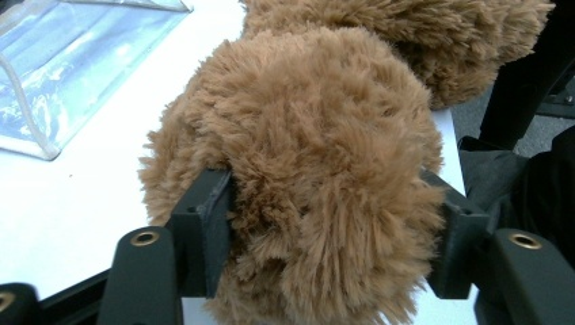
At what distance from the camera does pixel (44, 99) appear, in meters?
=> 0.277 meters
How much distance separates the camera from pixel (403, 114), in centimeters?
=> 8.6 centimeters
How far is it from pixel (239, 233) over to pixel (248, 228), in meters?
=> 0.004 meters
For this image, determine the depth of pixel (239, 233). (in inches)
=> 3.4 inches
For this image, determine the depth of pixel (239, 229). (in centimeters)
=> 8.5 centimeters
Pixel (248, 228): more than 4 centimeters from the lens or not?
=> yes
